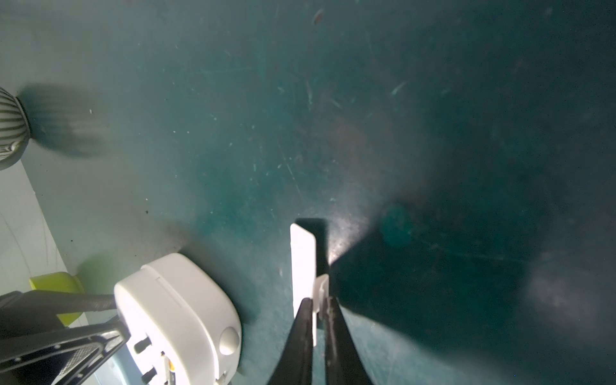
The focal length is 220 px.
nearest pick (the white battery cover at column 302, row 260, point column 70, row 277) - The white battery cover at column 302, row 260
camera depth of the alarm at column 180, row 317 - 13.0 centimetres
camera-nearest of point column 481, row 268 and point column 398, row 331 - Point column 481, row 268
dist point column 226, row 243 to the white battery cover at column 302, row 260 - 6.1 centimetres
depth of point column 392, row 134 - 7.4 centimetres
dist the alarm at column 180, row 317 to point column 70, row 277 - 50.0 centimetres
